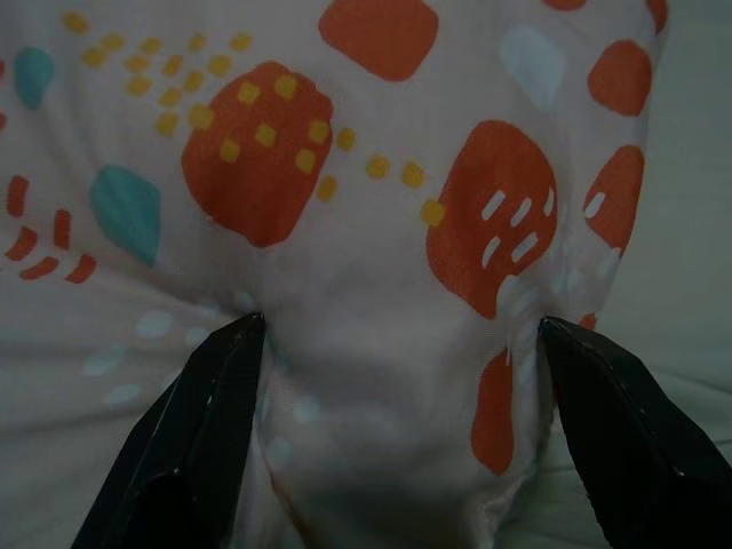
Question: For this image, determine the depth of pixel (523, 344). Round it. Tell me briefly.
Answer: About 11 centimeters from the camera.

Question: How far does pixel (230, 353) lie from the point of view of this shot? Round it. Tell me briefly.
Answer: Depth: 8 centimeters.

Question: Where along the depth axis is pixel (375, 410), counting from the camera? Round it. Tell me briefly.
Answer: Its depth is about 9 centimeters.

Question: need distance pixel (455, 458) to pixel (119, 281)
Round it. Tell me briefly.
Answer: 8 centimeters

